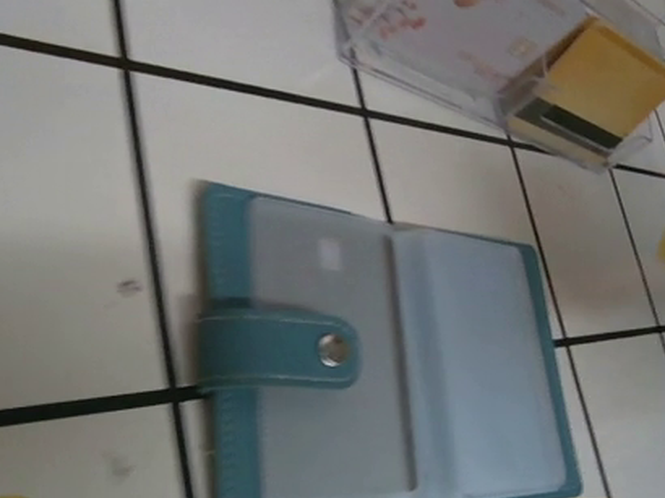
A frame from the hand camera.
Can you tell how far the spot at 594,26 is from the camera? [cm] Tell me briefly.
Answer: Maybe 29.2 cm.
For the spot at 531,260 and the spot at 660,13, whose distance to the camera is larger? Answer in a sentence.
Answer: It would be the spot at 660,13.
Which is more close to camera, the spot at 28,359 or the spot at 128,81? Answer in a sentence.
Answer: The spot at 28,359 is the nearer one.
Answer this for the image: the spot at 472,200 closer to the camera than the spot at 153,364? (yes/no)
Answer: no
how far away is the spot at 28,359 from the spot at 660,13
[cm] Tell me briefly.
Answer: About 33.5 cm apart.
